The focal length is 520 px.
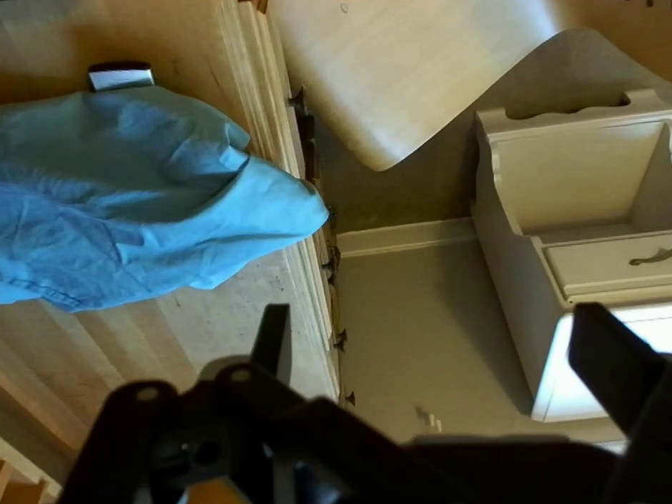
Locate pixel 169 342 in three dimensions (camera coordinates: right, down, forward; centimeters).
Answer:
(-23.4, 12.7, 73.0)

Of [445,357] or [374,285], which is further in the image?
[374,285]

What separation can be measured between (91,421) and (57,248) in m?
0.467

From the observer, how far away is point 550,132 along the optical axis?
1250 millimetres

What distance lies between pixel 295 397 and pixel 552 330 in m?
0.965

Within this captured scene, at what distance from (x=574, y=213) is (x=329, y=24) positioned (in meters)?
0.955

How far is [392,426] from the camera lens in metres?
1.201

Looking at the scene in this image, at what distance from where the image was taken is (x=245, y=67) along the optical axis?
467 millimetres

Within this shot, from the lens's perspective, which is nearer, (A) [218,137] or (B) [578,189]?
(A) [218,137]

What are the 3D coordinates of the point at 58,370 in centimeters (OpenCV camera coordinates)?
(-40.8, 17.4, 76.5)

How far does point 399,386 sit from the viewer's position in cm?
126.2

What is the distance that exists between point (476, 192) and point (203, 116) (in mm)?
1138

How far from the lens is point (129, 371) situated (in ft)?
2.545

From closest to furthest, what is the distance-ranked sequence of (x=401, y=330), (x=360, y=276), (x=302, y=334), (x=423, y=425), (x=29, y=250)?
(x=29, y=250) → (x=302, y=334) → (x=423, y=425) → (x=401, y=330) → (x=360, y=276)

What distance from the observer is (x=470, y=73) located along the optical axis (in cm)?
84.1

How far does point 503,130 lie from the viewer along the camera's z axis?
4.158ft

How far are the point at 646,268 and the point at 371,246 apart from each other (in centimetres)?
77.6

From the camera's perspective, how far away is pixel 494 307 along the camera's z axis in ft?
4.494

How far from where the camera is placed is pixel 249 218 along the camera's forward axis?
0.480 meters

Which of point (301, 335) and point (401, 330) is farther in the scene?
point (401, 330)

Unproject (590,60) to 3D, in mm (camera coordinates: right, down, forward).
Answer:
(611, -459, 1259)

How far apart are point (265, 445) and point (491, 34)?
0.835 meters

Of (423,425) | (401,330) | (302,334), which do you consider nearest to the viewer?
(302,334)
